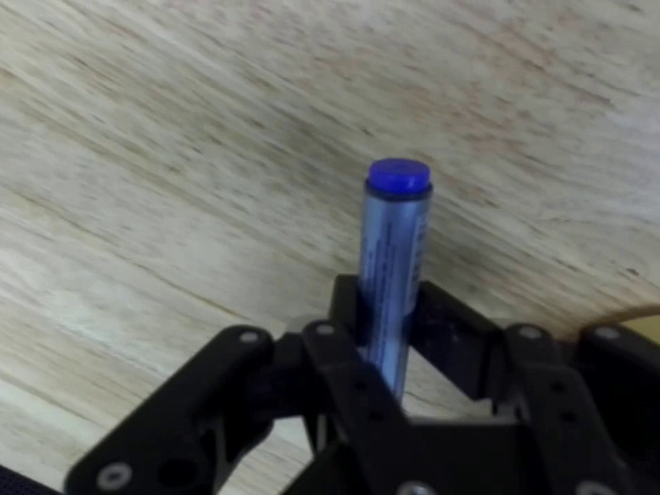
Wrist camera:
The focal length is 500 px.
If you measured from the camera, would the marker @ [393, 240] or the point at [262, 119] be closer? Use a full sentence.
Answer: In this photo, of the marker @ [393, 240] and the point at [262, 119], the one closer to the camera is the marker @ [393, 240].
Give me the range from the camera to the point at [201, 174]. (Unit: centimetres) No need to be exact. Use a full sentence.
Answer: The range from the camera to the point at [201, 174] is 18 centimetres.
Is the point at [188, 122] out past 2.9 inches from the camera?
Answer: yep
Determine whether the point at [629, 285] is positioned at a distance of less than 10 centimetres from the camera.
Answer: nope
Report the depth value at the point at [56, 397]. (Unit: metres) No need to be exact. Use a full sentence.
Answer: The range from the camera to the point at [56, 397] is 0.25 metres.
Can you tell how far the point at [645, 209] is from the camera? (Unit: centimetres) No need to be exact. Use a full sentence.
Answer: The range from the camera to the point at [645, 209] is 18 centimetres.
